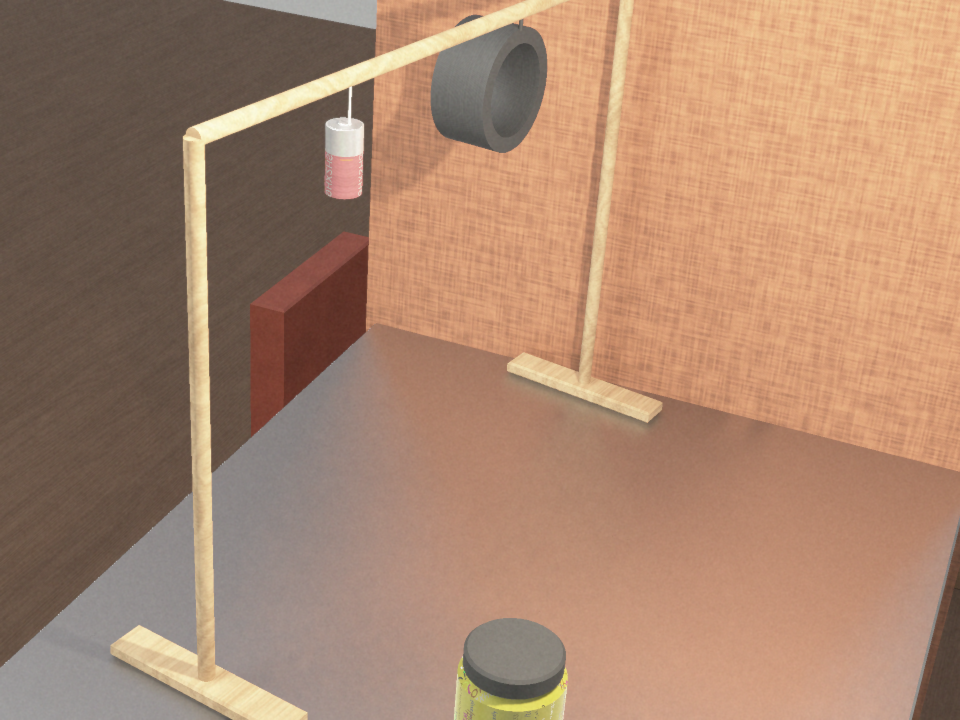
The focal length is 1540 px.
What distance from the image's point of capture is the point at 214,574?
4.040ft

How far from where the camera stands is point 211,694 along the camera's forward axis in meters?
1.09

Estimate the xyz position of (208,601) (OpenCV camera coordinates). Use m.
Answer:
(-0.188, 0.167, 1.068)

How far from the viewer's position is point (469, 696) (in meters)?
0.93

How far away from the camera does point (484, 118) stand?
1.19 m

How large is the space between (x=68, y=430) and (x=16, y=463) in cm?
14.7

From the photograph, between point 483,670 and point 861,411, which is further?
point 861,411

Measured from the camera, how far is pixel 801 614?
1.24 m

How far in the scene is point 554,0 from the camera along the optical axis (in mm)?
1219

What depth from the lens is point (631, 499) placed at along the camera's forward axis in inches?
53.79

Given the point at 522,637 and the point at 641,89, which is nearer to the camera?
the point at 522,637

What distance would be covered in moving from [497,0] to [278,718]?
69.6 cm

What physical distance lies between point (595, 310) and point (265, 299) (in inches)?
45.42

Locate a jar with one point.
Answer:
(511,673)

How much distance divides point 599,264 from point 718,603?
36.7 centimetres

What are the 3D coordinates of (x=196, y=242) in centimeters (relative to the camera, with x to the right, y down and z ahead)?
(-17.2, -7.1, 93.7)

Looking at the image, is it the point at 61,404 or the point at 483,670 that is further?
the point at 61,404

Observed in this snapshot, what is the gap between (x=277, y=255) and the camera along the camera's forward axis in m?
3.86
